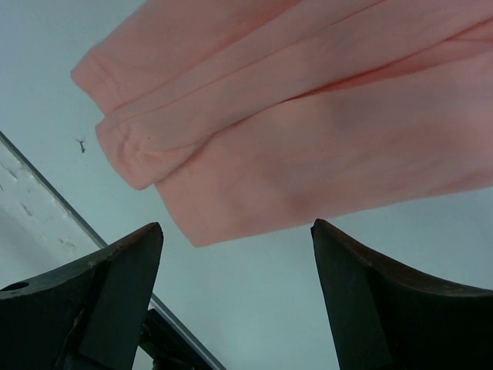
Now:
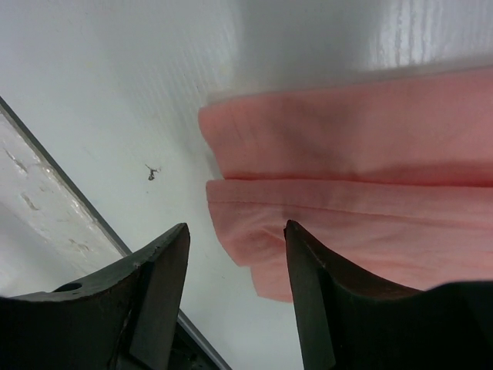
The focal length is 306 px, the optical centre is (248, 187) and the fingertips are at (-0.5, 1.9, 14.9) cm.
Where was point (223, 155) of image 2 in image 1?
[99, 99]
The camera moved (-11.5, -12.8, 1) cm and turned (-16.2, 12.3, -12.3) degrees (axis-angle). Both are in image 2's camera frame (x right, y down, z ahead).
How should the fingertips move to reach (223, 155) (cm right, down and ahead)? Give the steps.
Same point in image 1: (99, 99)
Lens distortion: small
With the camera's turn undone = (99, 99) rotated by (16.2, -12.3, 12.3) degrees = (13, -80)
Shift in y = -80 - 155 = -235 px
Pixels from centre = -80 - 187 = -267 px
Depth = (focal length * move down - pixels from centre * move ahead) / shift = (306 * (-12.8) - (-267) * 1) / (-235) = (-3916.8 - (-267)) / (-235) = -3649.8 / (-235) = 15.5 cm
Right of the camera = (x - centre x) * depth / focal length = (223 - 248) * 15.5 / 306 = -1.3 cm
Down from the camera = (y - centre y) * depth / focal length = (155 - 187) * 15.5 / 306 = -1.6 cm
From the fingertips = (right, down, depth) - fingertips = (-1.3, -1.6, 15.5) - (-0.5, 1.9, 14.9) = (-0.8, -3.5, 0.6) cm
Between the fingers? no
